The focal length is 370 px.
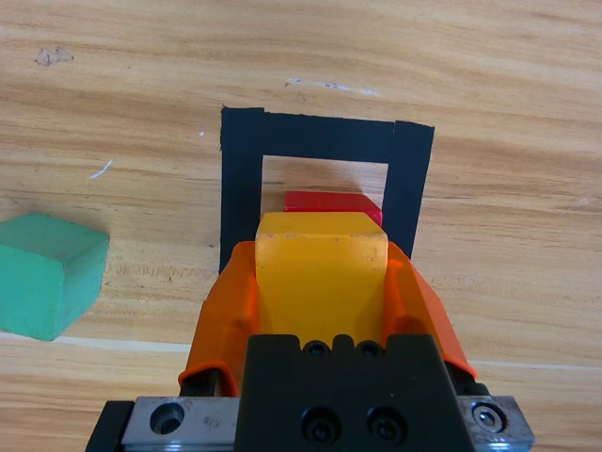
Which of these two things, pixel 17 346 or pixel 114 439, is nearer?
pixel 114 439

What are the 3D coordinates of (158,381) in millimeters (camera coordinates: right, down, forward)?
(-84, 88, 217)

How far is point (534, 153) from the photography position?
0.603 ft

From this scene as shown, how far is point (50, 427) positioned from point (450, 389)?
10.06 inches

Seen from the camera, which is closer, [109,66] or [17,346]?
[109,66]

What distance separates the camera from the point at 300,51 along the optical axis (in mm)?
168

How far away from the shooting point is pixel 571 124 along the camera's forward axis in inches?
7.09

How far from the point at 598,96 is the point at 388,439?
0.651 feet

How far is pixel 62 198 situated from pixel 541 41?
0.795 ft

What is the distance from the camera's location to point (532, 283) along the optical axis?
0.673ft

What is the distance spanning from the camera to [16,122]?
0.173 m

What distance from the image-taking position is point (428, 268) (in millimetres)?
201

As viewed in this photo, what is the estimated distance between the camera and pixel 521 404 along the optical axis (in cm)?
22.9

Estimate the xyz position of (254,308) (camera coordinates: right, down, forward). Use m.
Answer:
(-0.014, 0.023, 0.114)

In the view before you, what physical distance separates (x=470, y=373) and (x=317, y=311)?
50 mm

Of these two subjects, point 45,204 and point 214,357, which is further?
point 45,204

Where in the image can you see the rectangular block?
(322, 273)

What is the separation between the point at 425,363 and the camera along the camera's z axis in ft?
0.252
